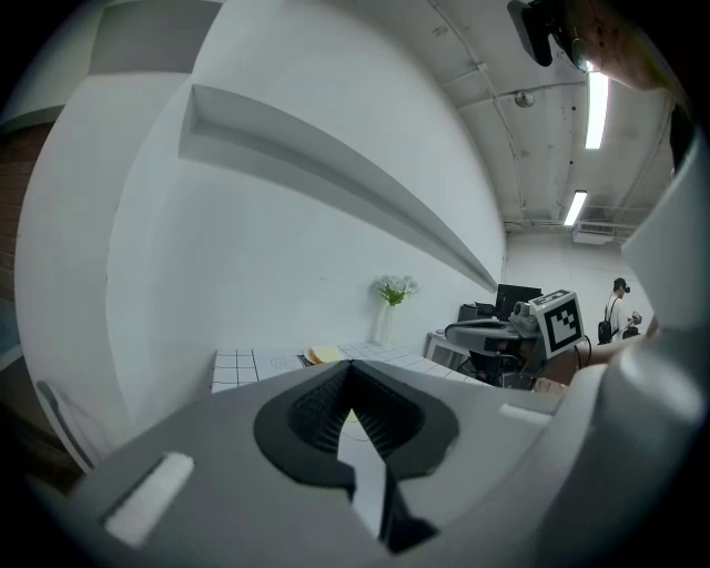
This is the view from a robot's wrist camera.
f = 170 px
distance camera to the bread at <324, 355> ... 57.4 cm
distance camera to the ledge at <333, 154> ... 50.6 cm
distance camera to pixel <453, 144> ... 98.4 cm
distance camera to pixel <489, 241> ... 178.7 cm
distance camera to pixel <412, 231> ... 95.3 cm
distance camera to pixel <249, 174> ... 42.7 cm
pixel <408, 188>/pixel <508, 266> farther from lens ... Pixel <508, 266>
